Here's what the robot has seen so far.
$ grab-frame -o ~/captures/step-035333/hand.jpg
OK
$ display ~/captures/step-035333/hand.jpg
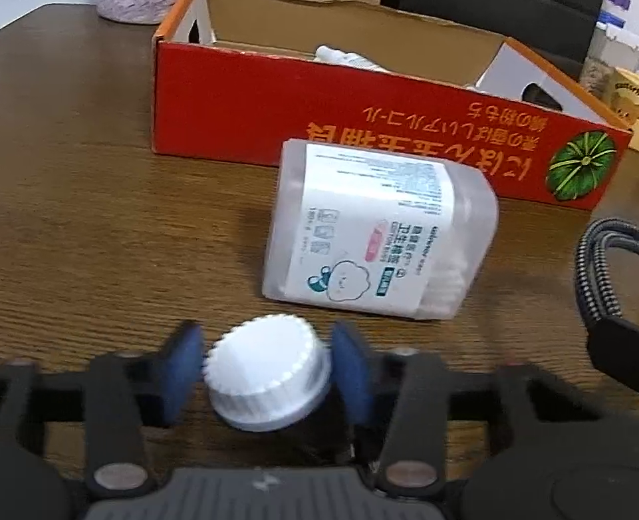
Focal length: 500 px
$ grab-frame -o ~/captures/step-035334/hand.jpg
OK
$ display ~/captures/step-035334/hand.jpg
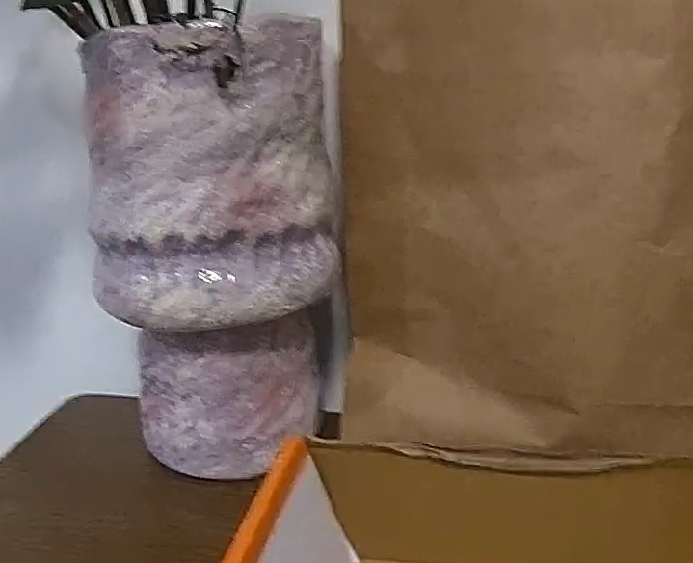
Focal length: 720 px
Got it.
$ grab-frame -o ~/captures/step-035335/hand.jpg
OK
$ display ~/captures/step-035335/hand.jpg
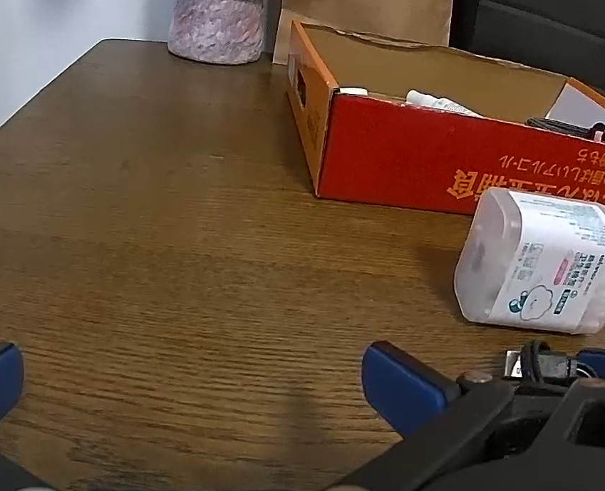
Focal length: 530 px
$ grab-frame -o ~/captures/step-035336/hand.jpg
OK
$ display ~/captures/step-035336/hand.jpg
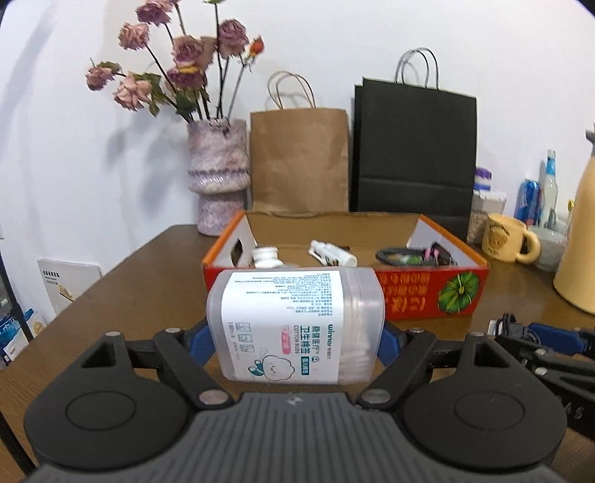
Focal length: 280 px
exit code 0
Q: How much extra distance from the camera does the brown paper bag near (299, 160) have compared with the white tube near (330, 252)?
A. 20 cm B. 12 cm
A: B
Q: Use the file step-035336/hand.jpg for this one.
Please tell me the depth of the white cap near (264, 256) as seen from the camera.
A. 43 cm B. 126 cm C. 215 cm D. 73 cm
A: A
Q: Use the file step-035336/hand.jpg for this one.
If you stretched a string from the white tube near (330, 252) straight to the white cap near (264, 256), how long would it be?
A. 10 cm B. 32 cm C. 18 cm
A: A
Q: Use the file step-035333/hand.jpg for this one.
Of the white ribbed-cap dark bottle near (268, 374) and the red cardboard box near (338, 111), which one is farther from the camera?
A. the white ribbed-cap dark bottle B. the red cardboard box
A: B
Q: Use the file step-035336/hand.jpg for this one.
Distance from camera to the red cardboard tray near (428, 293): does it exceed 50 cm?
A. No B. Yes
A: A
